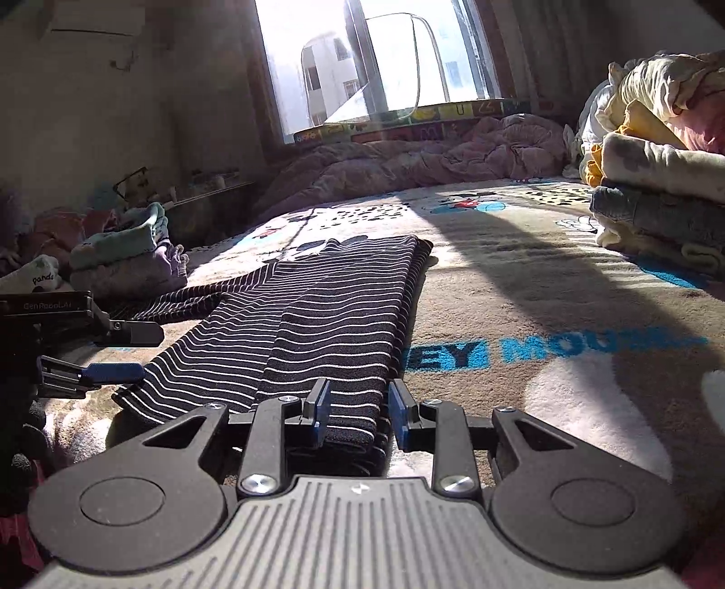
Input: Guess how far the spot at pixel (x=373, y=140) is from the lens.
Output: ~5.8 ft
Input: Guess how far the spot at pixel (x=389, y=118) is from the lens.
Output: ~5.6 ft
Input: Guess how far the spot at pixel (x=226, y=211) is from the lens.
Output: ~6.6 ft
